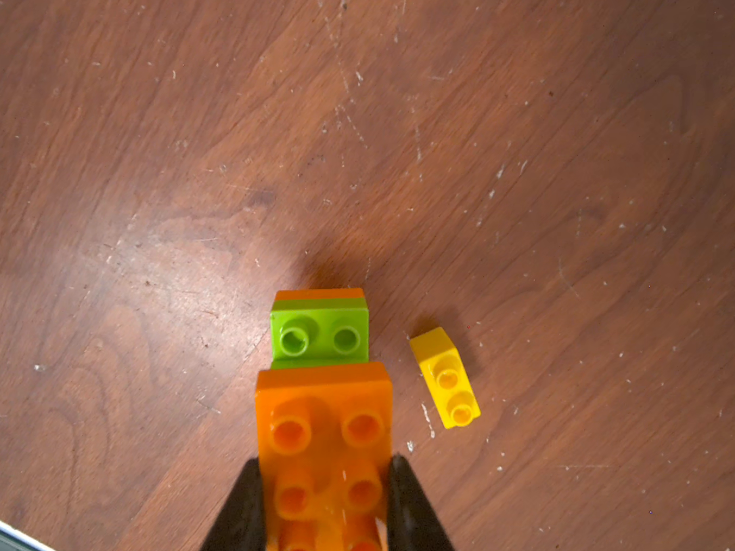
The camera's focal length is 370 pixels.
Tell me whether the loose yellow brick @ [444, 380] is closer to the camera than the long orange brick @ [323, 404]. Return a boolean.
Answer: False
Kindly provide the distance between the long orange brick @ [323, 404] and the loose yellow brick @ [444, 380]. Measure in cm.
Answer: 7.8 centimetres
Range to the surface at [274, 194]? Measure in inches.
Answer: 5.6 inches
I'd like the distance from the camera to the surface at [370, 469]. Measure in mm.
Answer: 86 millimetres
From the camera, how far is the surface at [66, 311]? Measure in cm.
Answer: 14.5 centimetres
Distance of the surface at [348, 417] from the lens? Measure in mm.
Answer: 81 millimetres
